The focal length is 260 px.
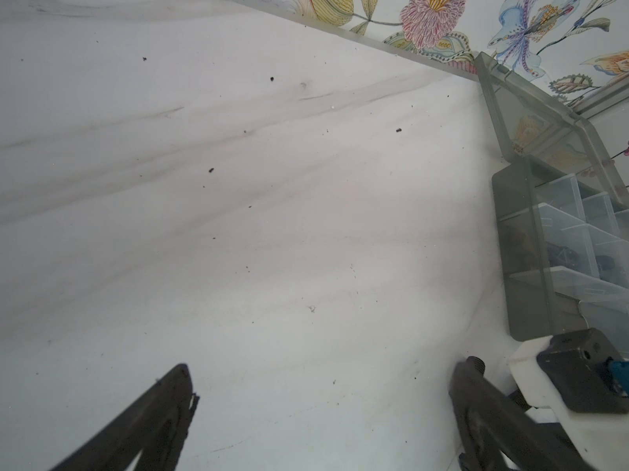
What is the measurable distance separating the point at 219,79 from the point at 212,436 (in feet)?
0.81

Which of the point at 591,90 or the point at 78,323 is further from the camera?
the point at 591,90

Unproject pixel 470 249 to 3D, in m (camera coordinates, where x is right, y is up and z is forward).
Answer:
(0.174, -0.014, 0.288)

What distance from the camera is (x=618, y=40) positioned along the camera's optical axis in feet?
1.35

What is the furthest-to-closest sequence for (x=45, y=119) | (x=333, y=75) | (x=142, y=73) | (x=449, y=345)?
(x=333, y=75) > (x=449, y=345) > (x=142, y=73) > (x=45, y=119)

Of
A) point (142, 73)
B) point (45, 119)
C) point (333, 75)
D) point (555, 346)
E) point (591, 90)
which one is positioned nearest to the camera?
point (555, 346)

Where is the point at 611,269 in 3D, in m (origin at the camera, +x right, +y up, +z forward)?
(0.361, -0.038, 0.309)

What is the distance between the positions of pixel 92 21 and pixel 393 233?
0.953 ft

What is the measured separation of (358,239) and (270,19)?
23.0 cm

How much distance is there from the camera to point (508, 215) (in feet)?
0.99

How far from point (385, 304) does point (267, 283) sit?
4.15 inches

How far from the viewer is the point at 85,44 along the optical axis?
7.64 inches

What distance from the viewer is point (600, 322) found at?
31.1 cm

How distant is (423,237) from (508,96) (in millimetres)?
330

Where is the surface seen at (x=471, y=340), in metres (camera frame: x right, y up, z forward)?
(0.155, -0.097, 0.256)

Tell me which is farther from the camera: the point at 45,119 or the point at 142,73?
the point at 142,73

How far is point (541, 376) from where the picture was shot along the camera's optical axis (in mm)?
150

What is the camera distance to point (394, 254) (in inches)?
9.77

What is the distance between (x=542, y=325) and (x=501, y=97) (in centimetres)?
33.8

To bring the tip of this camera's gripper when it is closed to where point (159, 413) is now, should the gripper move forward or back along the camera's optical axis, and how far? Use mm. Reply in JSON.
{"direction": "back", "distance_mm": 17}

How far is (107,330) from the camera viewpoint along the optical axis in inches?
6.25

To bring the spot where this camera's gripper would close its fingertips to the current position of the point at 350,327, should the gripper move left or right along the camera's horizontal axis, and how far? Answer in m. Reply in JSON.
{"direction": "right", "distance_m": 0.026}

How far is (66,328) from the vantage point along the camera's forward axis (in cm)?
15.3

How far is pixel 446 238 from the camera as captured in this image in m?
0.28

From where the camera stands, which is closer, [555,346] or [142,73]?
[555,346]

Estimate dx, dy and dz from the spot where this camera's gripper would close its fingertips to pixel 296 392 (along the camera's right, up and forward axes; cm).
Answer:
(-1.6, -5.4, 9.1)

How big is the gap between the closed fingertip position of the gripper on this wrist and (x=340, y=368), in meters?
0.12
